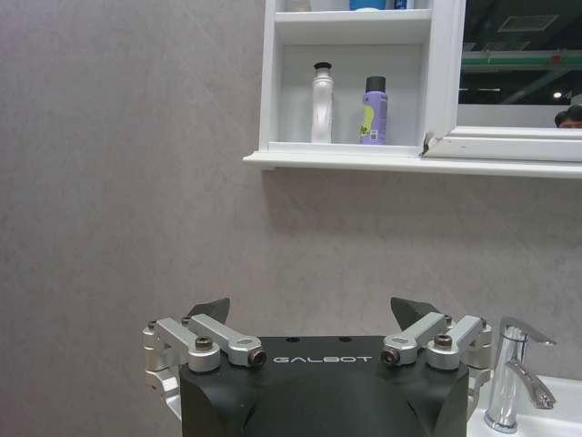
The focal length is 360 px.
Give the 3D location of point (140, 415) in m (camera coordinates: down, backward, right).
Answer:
(0.446, -0.825, -0.351)

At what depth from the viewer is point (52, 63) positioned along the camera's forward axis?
797mm

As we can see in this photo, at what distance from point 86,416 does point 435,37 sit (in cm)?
107.3

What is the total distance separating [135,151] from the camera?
77.7 centimetres

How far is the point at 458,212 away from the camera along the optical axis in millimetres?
674

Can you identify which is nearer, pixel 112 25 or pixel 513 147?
pixel 513 147

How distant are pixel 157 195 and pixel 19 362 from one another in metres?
0.55

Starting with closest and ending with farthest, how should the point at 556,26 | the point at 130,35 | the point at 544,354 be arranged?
1. the point at 556,26
2. the point at 544,354
3. the point at 130,35

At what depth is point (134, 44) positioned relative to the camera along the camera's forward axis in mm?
763

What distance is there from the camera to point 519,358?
591mm

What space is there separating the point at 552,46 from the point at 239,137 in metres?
0.55

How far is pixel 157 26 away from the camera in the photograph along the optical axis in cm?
75.1

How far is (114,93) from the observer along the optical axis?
2.549 feet

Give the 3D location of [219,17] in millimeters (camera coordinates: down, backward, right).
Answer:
(-422, -728, -148)

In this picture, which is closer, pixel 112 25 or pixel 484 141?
pixel 484 141

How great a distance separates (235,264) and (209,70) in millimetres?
407

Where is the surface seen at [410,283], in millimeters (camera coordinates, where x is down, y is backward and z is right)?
(118, -698, 232)

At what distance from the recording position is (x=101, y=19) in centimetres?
77.1

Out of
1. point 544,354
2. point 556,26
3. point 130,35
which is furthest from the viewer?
point 130,35

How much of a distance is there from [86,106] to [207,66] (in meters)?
0.29

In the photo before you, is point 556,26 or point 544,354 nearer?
point 556,26

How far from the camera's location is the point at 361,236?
707mm

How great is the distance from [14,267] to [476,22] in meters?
1.08
